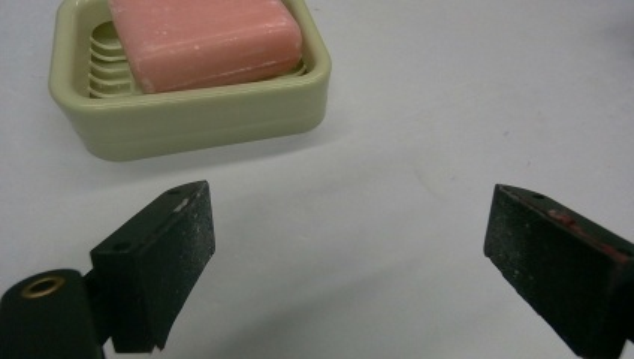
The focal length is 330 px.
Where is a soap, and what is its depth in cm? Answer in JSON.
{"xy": [207, 41], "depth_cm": 13.8}
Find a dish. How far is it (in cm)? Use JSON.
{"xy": [193, 112], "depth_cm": 14.2}
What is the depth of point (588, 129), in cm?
20.8
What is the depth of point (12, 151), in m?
0.147
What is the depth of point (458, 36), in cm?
24.0
